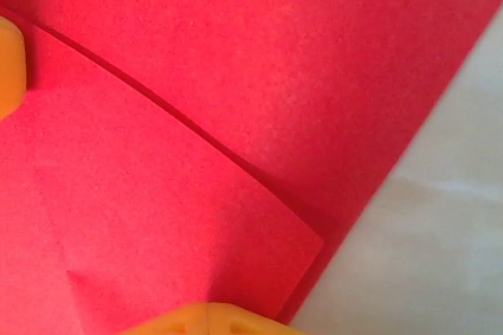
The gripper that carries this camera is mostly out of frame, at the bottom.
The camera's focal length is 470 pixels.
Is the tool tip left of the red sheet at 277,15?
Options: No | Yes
Yes
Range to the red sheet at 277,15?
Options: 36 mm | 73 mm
73 mm
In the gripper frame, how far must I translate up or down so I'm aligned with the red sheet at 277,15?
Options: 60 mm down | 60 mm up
60 mm up
